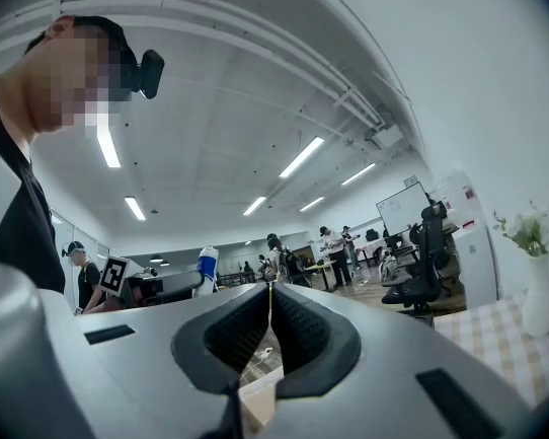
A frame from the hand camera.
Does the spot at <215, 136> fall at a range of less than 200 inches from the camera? yes
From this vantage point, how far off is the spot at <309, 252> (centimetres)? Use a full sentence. The spot at <309, 252> has a depth from the camera of 534.9 centimetres.
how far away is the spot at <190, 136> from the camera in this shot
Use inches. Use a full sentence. Seen from the camera, the spot at <190, 136> lies at a depth of 99.5 inches.
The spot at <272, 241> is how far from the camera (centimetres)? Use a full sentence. The spot at <272, 241> has a depth from the camera of 210.3 centimetres.
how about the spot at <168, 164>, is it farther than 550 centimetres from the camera no
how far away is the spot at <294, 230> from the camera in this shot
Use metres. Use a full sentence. Along the camera's viewing axis, the spot at <294, 230> is 5.790 metres out.
